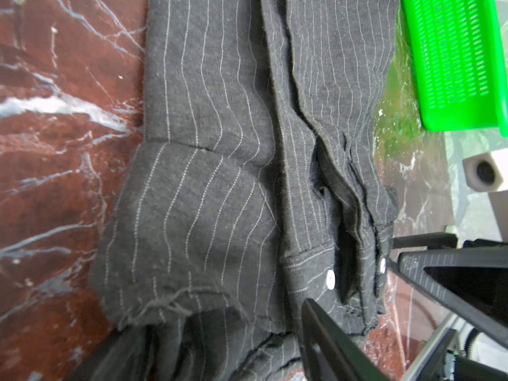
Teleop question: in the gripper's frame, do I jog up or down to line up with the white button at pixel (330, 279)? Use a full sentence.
In gripper coordinates, pointing straight at the white button at pixel (330, 279) requires the gripper to move down.
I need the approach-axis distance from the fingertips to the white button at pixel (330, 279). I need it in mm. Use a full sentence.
The forward offset of the white button at pixel (330, 279) from the gripper's fingertips along the approach axis is 39 mm.
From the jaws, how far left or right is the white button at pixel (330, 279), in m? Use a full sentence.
The TCP must translate sideways to align with the white button at pixel (330, 279), by 0.070 m to the right.
